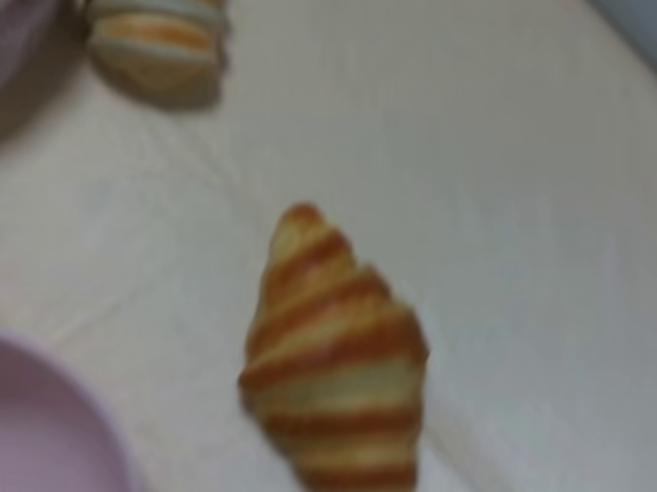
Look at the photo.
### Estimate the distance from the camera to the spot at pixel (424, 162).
About 43.6 cm.

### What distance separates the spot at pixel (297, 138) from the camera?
About 41.6 cm.

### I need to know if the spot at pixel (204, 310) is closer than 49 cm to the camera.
Yes.

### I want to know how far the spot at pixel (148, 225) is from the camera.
About 38.7 cm.

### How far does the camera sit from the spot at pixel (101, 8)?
About 36.7 cm.

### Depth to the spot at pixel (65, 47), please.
About 38.8 cm.

